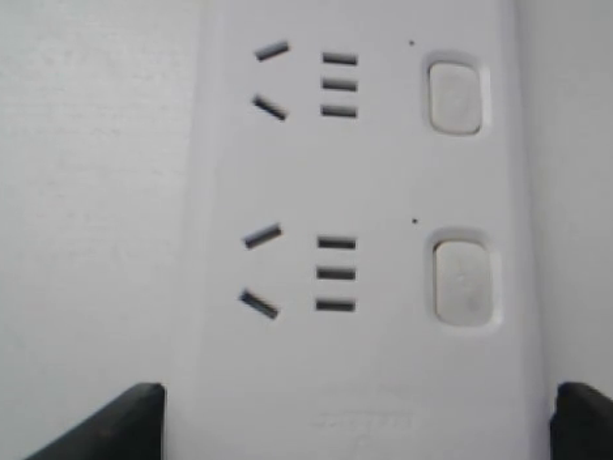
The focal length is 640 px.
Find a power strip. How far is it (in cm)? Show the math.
Position in the image: (360, 354)
Edges: (190, 280), (535, 280)
Apparent size = 535 - 190 = 345 px
Physical size ~ 6.7 cm
Distance from the camera = focal length * physical size / apparent size = 640 * 6.7 / 345 = 12.4 cm
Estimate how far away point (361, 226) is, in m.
0.12
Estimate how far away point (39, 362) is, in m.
0.14
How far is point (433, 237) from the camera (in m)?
0.13
